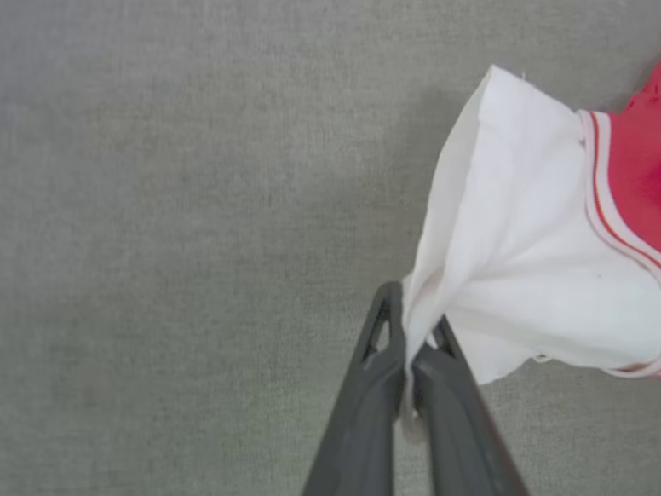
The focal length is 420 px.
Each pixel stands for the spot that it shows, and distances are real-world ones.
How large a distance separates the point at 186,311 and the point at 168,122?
81mm

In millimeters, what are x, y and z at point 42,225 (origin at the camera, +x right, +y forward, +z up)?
(-114, 186, 9)

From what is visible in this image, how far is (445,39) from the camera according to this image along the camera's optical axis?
191mm

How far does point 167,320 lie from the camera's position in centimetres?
17.9

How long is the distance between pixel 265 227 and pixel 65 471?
0.120 m

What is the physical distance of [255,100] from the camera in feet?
0.623

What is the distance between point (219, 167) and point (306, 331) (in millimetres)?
78

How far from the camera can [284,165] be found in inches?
7.27

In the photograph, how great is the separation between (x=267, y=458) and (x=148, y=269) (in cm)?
8.9

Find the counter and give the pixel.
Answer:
[79, 235]

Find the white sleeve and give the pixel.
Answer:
[538, 252]

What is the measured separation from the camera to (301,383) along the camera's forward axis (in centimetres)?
17.6

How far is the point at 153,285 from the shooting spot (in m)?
0.181

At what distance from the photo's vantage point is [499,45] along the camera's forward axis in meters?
0.189

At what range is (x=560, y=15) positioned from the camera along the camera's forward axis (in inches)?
7.48

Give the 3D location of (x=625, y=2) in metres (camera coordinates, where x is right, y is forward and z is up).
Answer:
(0.157, 0.190, 0.132)
